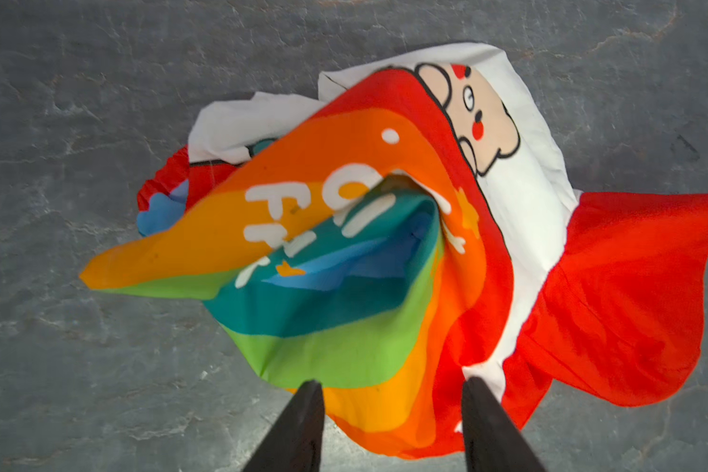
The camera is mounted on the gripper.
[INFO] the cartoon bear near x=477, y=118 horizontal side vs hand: Right
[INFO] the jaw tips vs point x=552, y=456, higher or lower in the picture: Higher
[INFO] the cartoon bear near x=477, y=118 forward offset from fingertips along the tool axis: 14 cm
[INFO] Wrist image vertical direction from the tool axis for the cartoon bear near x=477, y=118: Up
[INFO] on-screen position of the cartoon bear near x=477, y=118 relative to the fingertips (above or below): Above
